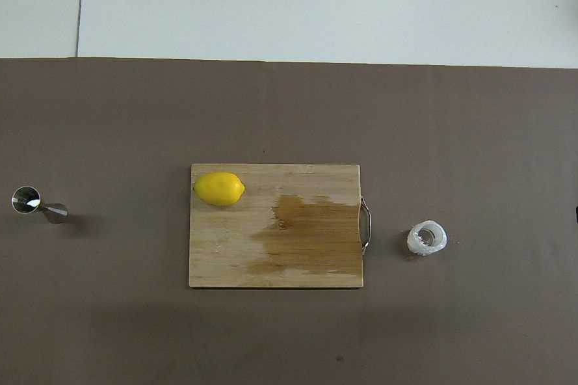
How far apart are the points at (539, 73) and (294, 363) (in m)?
0.786
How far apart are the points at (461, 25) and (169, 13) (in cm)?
62.7
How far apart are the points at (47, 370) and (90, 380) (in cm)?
8.0
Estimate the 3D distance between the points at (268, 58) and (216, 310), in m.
0.532
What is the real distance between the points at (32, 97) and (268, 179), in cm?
52.1
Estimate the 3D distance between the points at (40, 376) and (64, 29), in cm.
70.5
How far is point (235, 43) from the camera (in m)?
0.940
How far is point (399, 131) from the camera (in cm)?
92.2
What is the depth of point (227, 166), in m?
0.883
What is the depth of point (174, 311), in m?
0.859
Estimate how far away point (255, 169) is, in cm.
88.2
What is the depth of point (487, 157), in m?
0.902
